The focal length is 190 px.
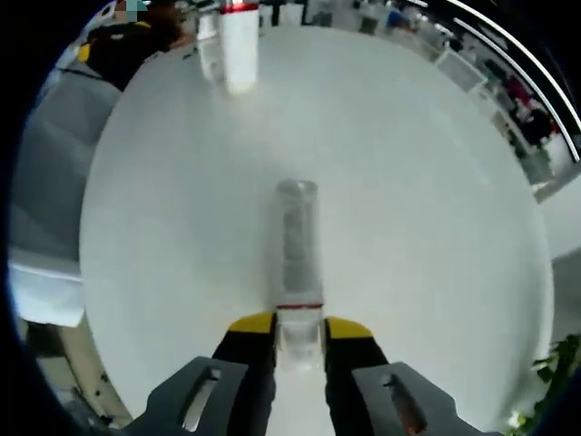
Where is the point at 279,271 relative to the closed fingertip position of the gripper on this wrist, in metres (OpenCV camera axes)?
(-0.027, -0.025, 0.005)

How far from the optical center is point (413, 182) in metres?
0.18

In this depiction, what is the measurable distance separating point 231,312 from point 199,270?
39mm

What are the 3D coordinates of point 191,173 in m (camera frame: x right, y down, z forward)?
(-0.101, -0.050, 0.150)

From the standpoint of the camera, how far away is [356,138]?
0.19 metres

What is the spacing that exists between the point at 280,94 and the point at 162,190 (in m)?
0.18

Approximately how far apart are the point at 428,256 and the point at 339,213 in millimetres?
97

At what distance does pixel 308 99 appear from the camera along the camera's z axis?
20.3cm

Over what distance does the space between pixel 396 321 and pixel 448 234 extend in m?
0.11

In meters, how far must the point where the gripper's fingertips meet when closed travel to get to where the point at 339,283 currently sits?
0.02

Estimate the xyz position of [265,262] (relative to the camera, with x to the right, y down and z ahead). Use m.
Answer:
(-0.026, 0.025, 0.134)

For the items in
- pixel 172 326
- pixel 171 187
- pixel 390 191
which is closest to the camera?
pixel 172 326

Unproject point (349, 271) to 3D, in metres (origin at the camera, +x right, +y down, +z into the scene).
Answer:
(0.036, 0.033, 0.140)

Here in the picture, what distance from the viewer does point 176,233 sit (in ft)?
0.43

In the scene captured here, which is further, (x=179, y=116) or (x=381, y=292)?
(x=179, y=116)

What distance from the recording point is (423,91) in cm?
29.1

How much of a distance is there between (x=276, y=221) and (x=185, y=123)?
0.17 m

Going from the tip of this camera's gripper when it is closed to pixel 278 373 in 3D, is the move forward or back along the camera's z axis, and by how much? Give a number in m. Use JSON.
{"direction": "back", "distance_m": 0.019}

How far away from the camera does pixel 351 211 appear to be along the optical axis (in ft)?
0.51

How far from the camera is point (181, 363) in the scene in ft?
0.32

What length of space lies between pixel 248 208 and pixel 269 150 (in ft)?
0.20

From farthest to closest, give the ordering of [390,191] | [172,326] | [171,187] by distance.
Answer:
[390,191]
[171,187]
[172,326]

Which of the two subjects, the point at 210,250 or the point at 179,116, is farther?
the point at 179,116

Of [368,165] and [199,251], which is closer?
[199,251]

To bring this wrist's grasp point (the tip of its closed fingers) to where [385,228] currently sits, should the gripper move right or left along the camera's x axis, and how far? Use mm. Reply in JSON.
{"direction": "right", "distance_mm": 60}

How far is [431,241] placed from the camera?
0.16 meters

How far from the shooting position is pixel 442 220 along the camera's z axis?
6.66 inches
